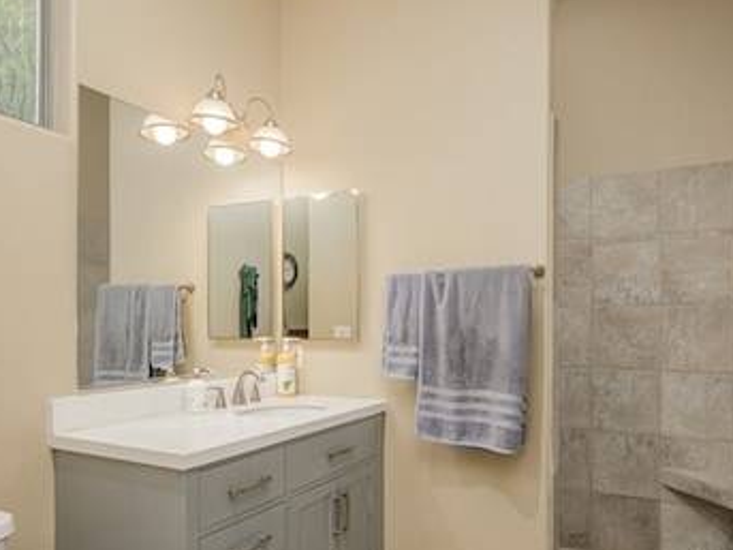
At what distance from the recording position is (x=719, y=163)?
2.63 metres

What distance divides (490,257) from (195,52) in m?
1.37

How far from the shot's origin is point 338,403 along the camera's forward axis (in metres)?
2.19

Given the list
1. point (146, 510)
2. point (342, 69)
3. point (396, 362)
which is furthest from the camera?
point (342, 69)

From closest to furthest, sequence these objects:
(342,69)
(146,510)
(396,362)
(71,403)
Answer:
1. (146,510)
2. (71,403)
3. (396,362)
4. (342,69)

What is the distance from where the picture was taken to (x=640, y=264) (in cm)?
275

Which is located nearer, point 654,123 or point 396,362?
point 396,362

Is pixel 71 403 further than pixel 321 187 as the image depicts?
No

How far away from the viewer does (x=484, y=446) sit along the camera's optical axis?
1.87 m

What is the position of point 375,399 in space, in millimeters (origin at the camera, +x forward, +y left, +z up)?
(2229, -42, -527)

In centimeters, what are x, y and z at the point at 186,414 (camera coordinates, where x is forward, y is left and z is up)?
(196, 64, -51)

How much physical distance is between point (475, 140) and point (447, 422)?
1.07 meters

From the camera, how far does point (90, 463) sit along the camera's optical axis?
152cm

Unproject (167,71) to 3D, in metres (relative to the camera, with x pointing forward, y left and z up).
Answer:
(2.11, 0.71, 0.72)

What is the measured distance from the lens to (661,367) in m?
2.64

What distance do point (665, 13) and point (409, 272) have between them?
6.55 ft

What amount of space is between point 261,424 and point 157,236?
2.65 feet

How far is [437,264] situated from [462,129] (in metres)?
0.52

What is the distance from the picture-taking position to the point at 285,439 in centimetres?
163

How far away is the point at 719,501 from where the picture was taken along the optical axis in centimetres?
223

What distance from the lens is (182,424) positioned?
1.76 m

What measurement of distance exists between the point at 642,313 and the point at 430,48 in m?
1.65
